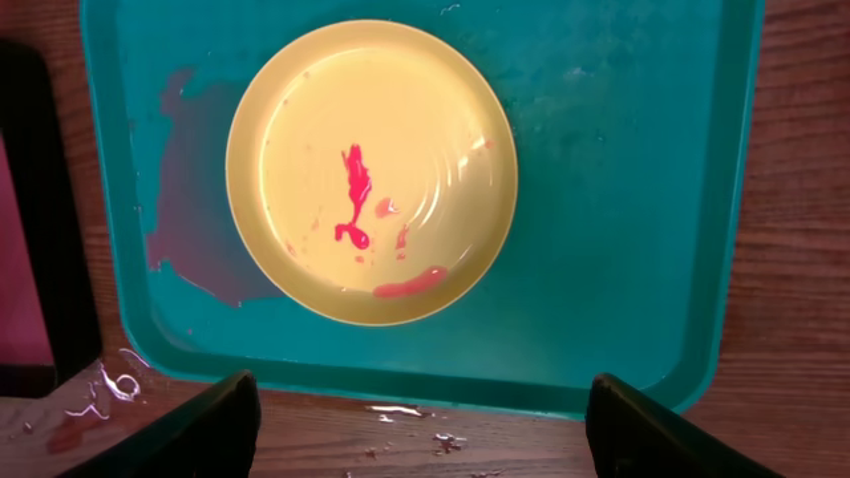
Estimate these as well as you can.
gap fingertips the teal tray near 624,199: 21 centimeters
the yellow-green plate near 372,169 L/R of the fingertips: Left
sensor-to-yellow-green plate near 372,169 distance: 28 centimeters
